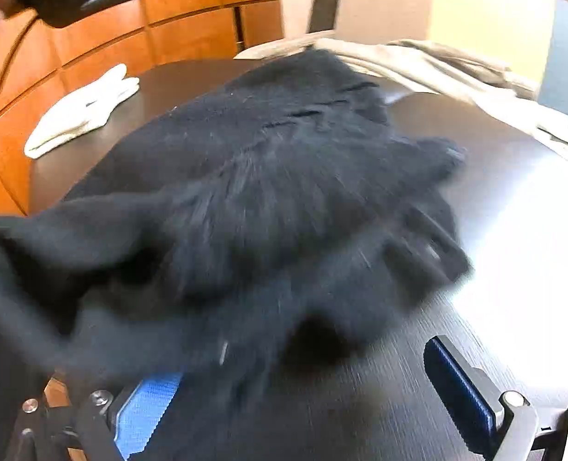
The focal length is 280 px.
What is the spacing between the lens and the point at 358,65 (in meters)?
0.691

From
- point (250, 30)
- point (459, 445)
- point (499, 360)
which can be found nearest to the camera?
point (459, 445)

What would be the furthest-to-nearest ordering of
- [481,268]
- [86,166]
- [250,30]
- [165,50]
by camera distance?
[250,30]
[165,50]
[86,166]
[481,268]

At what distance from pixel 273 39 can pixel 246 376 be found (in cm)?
165.3

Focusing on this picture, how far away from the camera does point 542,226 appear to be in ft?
0.491

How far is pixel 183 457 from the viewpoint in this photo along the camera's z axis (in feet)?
0.291

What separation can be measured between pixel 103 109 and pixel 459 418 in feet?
2.125

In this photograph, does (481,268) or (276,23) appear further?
(276,23)

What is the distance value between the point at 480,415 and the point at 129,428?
3.74 inches

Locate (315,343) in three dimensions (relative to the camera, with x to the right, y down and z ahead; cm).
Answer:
(1.4, 5.2, 12.3)

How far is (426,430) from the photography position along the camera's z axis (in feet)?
0.280

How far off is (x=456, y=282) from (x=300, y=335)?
89 mm

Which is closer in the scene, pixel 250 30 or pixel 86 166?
pixel 86 166

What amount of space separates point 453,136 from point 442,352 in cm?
24.2

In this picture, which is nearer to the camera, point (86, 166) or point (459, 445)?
point (459, 445)

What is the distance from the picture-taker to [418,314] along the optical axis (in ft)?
0.409

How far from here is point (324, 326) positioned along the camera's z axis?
12.6 cm

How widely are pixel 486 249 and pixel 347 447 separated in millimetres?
139

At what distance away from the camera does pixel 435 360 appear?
0.271 feet

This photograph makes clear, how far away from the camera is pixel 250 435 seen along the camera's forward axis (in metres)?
0.096

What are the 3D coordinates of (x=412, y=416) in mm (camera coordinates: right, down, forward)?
(53, 78, 92)

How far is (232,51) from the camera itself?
1.154 metres

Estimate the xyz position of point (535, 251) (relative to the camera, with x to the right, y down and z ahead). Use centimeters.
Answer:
(17.1, 1.0, 13.7)
